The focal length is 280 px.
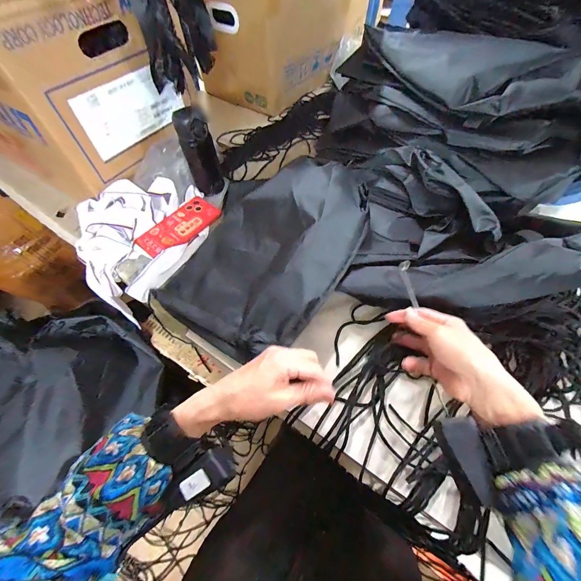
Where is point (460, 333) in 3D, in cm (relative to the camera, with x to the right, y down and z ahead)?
(18.4, 4.7, 30.6)

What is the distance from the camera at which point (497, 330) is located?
403 millimetres

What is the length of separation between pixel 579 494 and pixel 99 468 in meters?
0.383

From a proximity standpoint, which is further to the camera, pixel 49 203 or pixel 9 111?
pixel 49 203

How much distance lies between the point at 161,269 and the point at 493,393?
1.673 ft

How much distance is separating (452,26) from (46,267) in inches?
52.89

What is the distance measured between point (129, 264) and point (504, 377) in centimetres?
58.4

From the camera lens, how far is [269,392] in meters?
0.272

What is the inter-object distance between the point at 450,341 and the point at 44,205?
771 millimetres

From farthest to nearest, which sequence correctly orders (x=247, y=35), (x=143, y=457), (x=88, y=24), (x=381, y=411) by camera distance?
(x=247, y=35) > (x=88, y=24) > (x=381, y=411) > (x=143, y=457)

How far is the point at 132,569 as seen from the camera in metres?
0.780

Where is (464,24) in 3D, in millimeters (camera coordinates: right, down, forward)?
(368, -563, 599)

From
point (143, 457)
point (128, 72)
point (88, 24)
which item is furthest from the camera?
point (128, 72)

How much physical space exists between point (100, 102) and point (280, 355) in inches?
20.33

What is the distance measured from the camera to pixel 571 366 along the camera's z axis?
0.368 m

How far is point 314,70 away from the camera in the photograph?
31.27 inches

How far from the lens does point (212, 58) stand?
0.636 metres

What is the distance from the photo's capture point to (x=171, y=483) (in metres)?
0.274

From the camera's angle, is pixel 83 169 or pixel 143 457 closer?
pixel 143 457

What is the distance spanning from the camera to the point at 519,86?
1.412ft

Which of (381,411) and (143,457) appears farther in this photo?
(381,411)

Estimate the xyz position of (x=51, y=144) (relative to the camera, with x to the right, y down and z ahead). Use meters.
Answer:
(-0.378, -0.231, 0.449)

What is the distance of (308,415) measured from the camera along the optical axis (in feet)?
1.197
